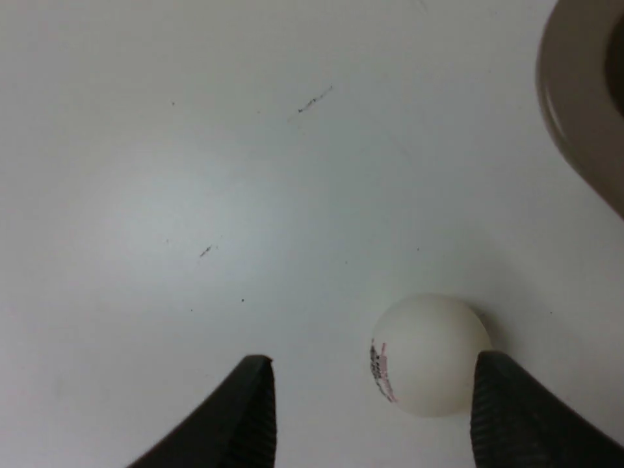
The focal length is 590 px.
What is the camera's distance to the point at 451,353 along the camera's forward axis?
0.185 meters

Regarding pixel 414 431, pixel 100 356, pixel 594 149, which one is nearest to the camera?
pixel 594 149

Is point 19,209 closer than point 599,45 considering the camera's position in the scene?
No

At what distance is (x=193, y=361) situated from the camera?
224 mm

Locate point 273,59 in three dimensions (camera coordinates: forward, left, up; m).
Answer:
(0.232, 0.015, 0.068)

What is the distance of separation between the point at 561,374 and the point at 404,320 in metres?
0.060

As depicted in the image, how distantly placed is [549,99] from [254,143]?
0.412ft

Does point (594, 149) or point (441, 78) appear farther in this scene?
point (441, 78)

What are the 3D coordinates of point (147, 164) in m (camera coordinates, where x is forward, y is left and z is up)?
(0.235, 0.064, 0.027)

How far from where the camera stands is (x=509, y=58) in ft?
0.712

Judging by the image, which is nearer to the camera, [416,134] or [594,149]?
[594,149]

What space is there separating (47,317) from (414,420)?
145 millimetres

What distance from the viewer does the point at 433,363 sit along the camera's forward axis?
185mm

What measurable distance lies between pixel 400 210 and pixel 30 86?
157mm

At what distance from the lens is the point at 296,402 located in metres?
0.216

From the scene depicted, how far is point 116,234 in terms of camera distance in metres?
0.234

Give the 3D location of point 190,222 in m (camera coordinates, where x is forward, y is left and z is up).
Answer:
(0.230, 0.047, 0.004)

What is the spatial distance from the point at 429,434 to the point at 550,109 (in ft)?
0.416

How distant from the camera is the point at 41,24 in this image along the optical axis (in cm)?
24.9

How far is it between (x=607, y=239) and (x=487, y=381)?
0.423 feet

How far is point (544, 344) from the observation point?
0.204 meters

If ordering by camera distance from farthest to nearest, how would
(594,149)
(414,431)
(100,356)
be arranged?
(100,356), (414,431), (594,149)

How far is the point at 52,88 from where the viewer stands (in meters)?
0.245
